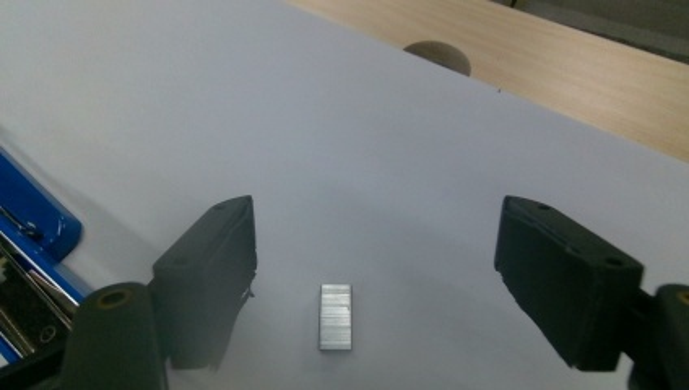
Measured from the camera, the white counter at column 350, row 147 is 180 millimeters away.
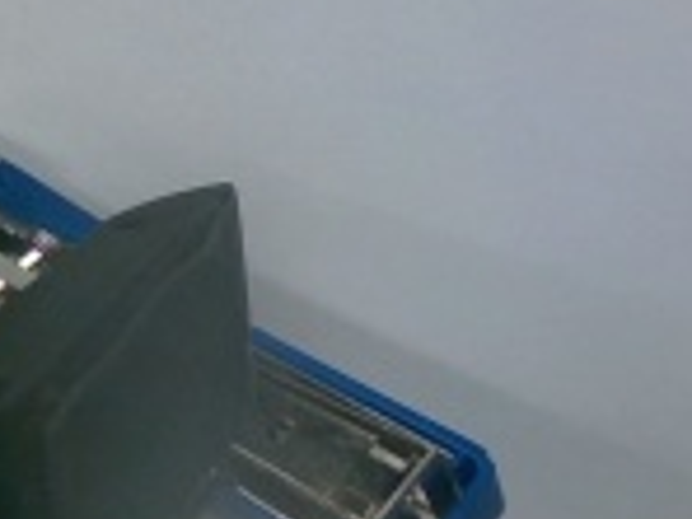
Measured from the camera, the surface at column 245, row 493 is 155 millimeters away.
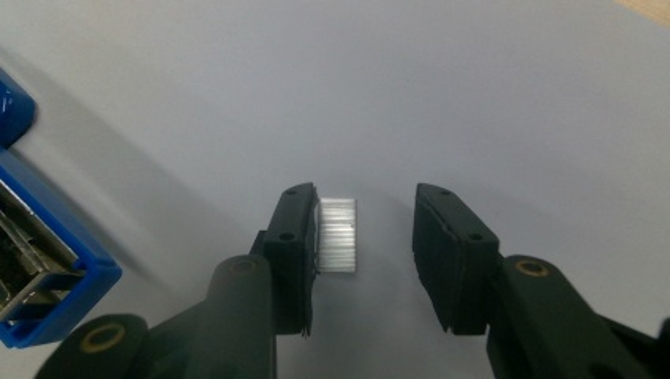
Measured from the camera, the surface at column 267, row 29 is 141 millimeters away.
